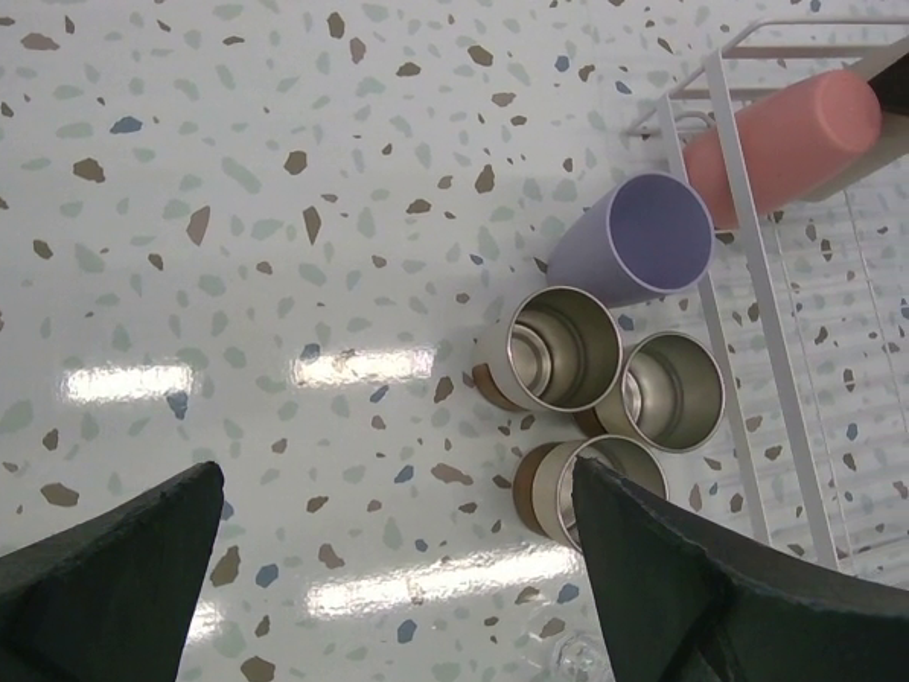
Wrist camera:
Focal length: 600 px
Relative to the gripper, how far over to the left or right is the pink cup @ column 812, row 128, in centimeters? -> right by 23.6 cm
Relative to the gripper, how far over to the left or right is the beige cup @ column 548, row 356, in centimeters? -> right by 9.7 cm
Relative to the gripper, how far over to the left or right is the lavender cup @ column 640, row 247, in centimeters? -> right by 15.8 cm
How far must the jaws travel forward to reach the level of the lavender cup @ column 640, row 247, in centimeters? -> 26.3 cm
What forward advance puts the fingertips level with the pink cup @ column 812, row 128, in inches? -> 10.1 in
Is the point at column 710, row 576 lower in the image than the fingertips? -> yes
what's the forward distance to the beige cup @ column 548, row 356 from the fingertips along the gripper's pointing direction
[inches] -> 8.7 in
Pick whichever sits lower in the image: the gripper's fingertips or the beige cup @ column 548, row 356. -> the gripper's fingertips
